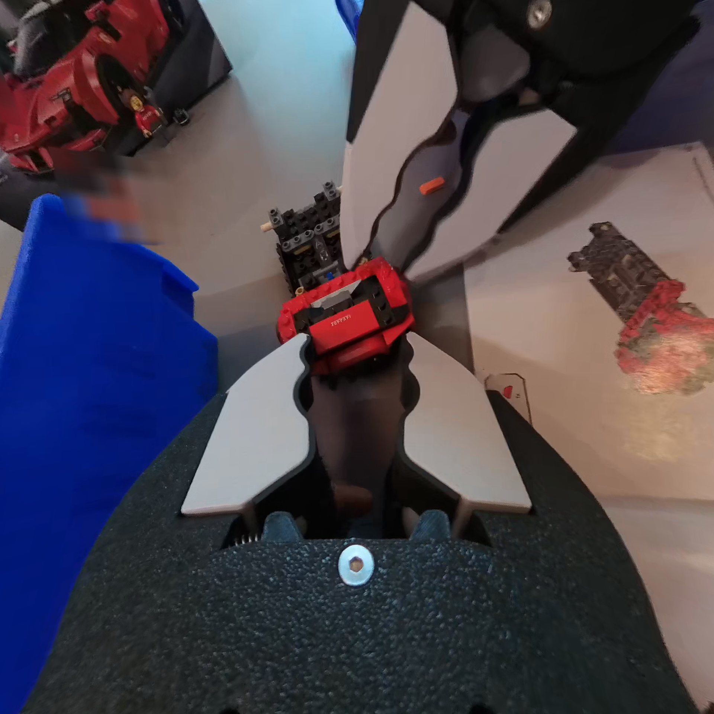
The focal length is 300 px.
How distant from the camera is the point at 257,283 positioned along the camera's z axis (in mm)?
205

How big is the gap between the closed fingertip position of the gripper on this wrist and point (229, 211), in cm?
17.5

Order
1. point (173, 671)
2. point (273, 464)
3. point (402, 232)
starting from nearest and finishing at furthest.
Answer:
point (173, 671) → point (273, 464) → point (402, 232)

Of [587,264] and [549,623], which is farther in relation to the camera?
[587,264]

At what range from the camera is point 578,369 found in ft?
0.45

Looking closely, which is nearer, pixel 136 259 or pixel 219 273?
pixel 136 259

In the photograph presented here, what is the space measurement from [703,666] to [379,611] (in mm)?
134

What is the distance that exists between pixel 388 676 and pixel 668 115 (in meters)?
0.29

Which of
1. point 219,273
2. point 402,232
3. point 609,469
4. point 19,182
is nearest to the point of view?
point 609,469

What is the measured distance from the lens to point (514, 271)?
16.3cm

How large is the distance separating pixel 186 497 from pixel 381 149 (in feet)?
0.43

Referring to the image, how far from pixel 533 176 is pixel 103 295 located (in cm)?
16.7

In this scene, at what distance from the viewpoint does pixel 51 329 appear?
87mm

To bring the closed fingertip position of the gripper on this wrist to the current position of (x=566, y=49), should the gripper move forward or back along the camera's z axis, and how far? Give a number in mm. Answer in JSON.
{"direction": "back", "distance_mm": 53}

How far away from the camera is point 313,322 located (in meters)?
0.15

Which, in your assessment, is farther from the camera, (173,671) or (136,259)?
(136,259)

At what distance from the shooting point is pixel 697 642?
0.322ft

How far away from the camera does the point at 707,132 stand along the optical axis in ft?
0.54

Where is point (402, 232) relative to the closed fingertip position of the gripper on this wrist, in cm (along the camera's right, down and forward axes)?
(3.0, -7.0, 4.8)

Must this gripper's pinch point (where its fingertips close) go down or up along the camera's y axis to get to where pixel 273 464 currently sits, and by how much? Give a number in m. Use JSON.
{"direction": "down", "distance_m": 0.034}

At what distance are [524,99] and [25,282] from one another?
176 mm

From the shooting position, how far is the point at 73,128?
0.861ft

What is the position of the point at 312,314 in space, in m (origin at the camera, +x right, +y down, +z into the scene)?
(-0.023, -0.022, 0.153)

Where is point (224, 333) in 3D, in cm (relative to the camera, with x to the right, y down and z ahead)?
(-8.7, -1.5, 19.7)

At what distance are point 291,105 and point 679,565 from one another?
15.06 inches

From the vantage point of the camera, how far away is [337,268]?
172 millimetres

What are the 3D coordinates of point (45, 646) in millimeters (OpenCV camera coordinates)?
(-74, 68, 71)
